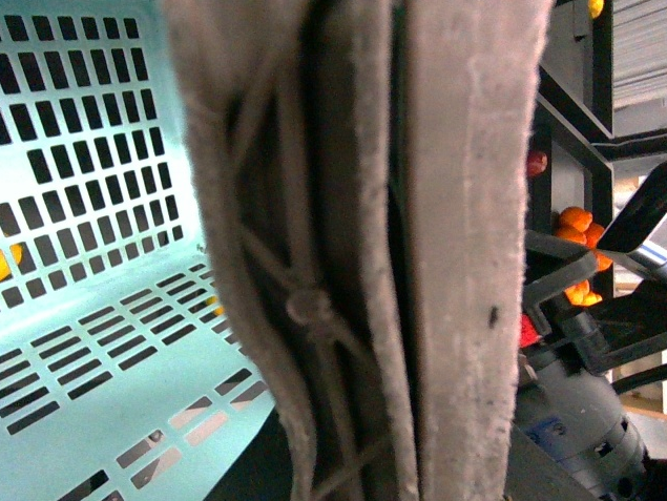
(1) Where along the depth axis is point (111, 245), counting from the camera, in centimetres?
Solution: roughly 31.1 cm
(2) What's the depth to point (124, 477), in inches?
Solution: roughly 8.0 in
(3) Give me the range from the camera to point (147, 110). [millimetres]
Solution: roughly 303 mm
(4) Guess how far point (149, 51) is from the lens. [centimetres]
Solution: roughly 29.5 cm
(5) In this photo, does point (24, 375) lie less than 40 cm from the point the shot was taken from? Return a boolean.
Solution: true
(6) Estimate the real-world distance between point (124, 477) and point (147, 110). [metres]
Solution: roughly 0.237 m
